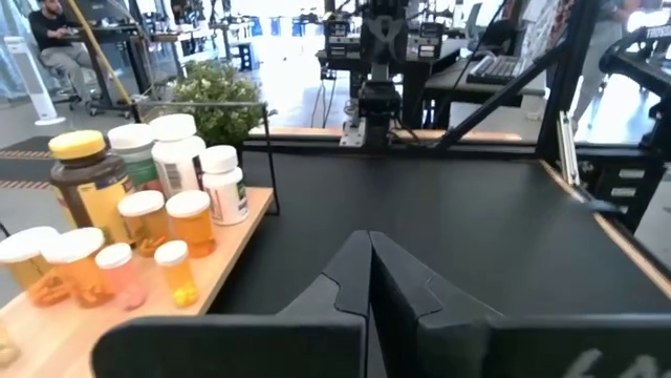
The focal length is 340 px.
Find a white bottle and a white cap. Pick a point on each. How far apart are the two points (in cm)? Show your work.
White bottle: at (222, 173), depth ~ 42.3 cm
White cap: at (187, 204), depth ~ 36.9 cm
Gap across the image ~ 4.1 cm
Depth gap = 42.3 - 36.9 = 5.4 cm
Total distance = sqrt(gap across the image**2 + depth gap**2) = sqrt(4.1**2 + 5.4**2) = 6.8 cm
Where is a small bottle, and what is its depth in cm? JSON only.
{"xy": [171, 255], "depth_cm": 30.1}
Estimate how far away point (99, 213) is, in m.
0.368
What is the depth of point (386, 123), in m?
0.748
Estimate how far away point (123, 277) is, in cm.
30.4
